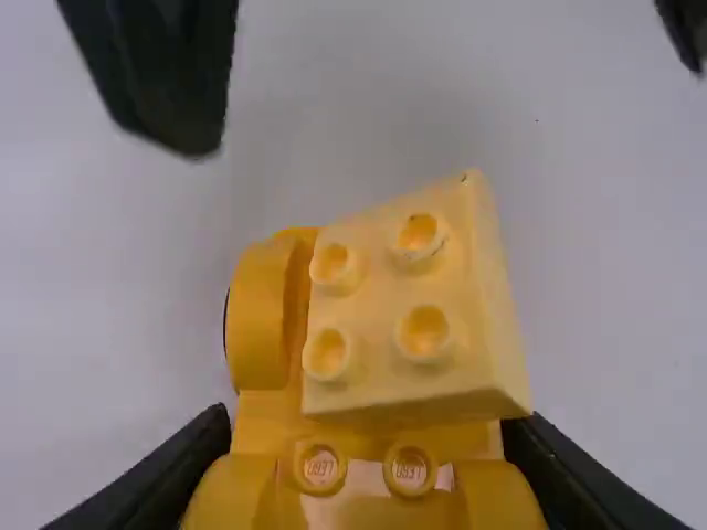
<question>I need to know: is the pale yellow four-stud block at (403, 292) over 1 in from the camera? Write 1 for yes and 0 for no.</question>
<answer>1</answer>
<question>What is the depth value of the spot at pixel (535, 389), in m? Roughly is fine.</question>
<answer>0.11 m</answer>
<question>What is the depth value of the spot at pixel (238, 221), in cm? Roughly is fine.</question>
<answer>14 cm</answer>
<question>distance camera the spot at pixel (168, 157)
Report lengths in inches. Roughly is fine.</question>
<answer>6 in</answer>
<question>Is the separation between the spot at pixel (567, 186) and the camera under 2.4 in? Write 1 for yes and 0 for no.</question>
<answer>0</answer>
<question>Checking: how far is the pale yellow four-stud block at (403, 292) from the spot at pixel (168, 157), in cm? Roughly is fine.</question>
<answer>12 cm</answer>
